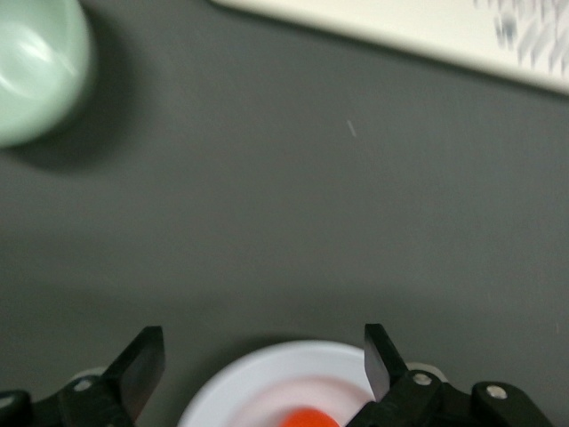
Distance from the claw tips to the plate near (267, 391) is estimated at 160 mm.
